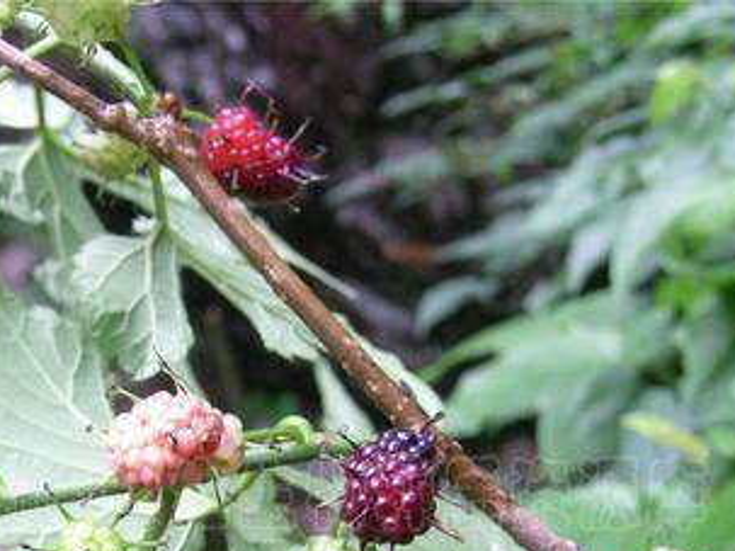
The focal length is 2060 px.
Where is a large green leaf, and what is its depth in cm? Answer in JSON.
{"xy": [40, 425], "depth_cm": 25.1}
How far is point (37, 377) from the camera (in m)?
0.256
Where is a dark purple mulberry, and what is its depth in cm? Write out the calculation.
Pixel: (391, 486)
Endpoints: (374, 542), (408, 430)
Apparent size = √((408 - 374)² + (542 - 430)²) = 117 px
Actual size ≈ 1.2 cm
Distance = focal length · actual size / apparent size = 2060 · 1.2 / 117 = 21.1 cm
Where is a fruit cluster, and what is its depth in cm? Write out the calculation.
Pixel: (173, 440)
Endpoints: (107, 447), (241, 435)
Apparent size = √((241 - 107)² + (447 - 435)²) = 135 px
Actual size ≈ 1.4 cm
Distance = focal length · actual size / apparent size = 2060 · 1.4 / 135 = 21.4 cm
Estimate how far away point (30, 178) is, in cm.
28.2
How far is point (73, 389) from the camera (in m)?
0.256
